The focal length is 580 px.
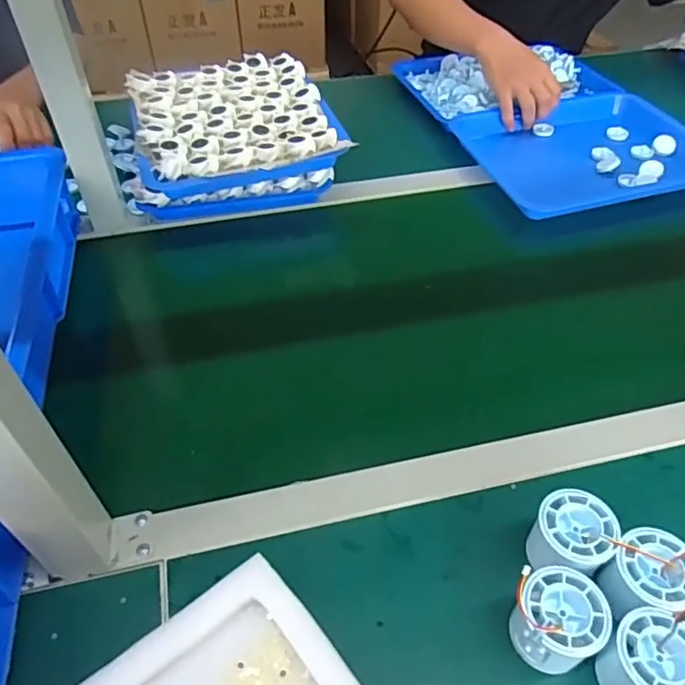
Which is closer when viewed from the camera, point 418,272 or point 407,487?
point 407,487

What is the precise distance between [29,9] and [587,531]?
2.107 ft

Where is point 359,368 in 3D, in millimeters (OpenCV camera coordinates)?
(21, 33, 740)

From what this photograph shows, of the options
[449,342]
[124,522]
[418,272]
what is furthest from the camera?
[418,272]

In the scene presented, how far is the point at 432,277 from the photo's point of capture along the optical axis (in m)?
0.85

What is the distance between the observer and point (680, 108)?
3.337ft

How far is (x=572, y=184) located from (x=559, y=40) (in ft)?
1.64

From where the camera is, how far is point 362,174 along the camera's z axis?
0.79 metres

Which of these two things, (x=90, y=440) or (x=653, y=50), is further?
(x=653, y=50)

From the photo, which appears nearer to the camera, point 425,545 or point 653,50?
point 425,545

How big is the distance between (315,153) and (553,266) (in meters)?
0.36

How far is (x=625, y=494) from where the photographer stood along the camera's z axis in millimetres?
484

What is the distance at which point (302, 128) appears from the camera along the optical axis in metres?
0.74

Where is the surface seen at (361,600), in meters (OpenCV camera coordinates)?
(0.014, 0.189, 0.428)

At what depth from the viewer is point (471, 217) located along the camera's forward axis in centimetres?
81.4

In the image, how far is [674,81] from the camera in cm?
103.6

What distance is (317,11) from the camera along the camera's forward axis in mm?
2098

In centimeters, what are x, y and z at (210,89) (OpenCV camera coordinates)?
(-18.4, -35.2, 81.2)

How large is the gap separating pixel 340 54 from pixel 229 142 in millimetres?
1940

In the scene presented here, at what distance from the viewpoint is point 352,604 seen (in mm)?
425

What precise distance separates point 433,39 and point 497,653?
92.7 centimetres

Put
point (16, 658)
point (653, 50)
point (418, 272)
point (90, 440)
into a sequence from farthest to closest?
point (653, 50) → point (418, 272) → point (90, 440) → point (16, 658)

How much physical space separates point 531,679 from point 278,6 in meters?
2.20
